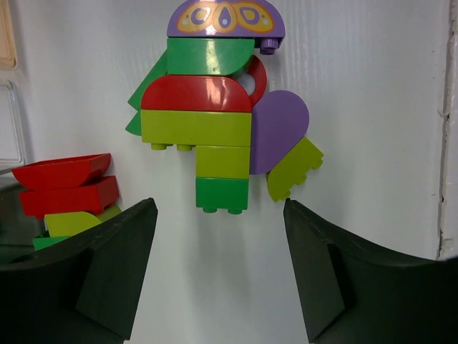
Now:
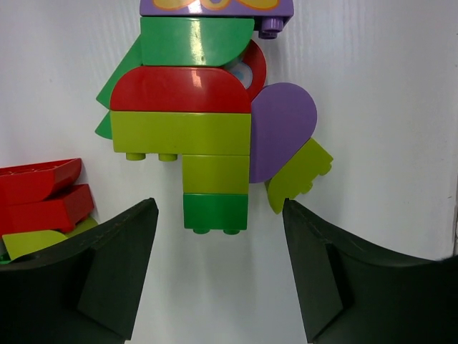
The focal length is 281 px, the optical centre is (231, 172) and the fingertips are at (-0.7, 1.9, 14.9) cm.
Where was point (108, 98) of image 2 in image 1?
[138, 100]
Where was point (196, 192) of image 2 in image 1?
[207, 176]
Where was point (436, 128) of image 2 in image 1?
[419, 131]
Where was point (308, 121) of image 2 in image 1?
[301, 122]
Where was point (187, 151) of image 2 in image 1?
[200, 142]
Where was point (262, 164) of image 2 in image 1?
[262, 158]
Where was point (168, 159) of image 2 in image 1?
[184, 149]
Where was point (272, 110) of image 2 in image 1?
[271, 113]
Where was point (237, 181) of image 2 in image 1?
[240, 168]
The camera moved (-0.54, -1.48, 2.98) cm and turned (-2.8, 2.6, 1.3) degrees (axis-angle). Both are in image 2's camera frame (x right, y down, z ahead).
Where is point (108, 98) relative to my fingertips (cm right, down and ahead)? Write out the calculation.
In image 1: (138, 100)
Lens distortion: small
With the camera's turn undone = (138, 100) rotated by (2.8, -2.6, -1.3) degrees = (120, 86)
Shift in x = 120 − 108 = 12 px
Pixels from centre = 120 − 231 = -111 px
Depth = (focal length × move right − pixels from centre × move ahead) ÷ shift = (281 × (-0.54) − (-111) × 2.98) ÷ 12 = (-151.74 − (-330.78)) ÷ 12 = 179.04 ÷ 12 = 14.9 cm
Right of the camera = (x − centre x) × depth ÷ focal length = (108 − 231) × 14.9 ÷ 281 = -6.5 cm
Down from the camera = (y − centre y) × depth ÷ focal length = (98 − 172) × 14.9 ÷ 281 = -3.9 cm
From the fingertips = (right, down, depth) − fingertips = (-6.5, -3.9, 14.9) − (-0.7, 1.9, 14.9) = (-5.8, -5.8, 0.0) cm
If I closed now, would that point be between the fingertips? no
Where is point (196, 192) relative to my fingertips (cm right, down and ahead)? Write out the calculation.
In image 1: (207, 176)
Lens distortion: small
With the camera's turn undone = (207, 176) rotated by (2.8, -2.6, -1.3) degrees = (194, 163)
Shift in y = 163 − 192 = -29 px
Pixels from centre = 163 − 172 = -9 px
Depth = (focal length × move down − pixels from centre × move ahead) ÷ shift = (281 × (-1.48) − (-9) × 2.98) ÷ (-29) = (-415.88 − (-26.82)) ÷ (-29) = -389.06 ÷ (-29) = 13.4 cm
Right of the camera = (x − centre x) × depth ÷ focal length = (196 − 231) × 13.4 ÷ 281 = -1.7 cm
Down from the camera = (y − centre y) × depth ÷ focal length = (192 − 172) × 13.4 ÷ 281 = 1.0 cm
From the fingertips = (right, down, depth) − fingertips = (-1.7, 1.0, 13.4) − (-0.7, 1.9, 14.9) = (-1.0, -0.9, -1.5) cm
If I closed now, would that point be between the fingertips? maybe
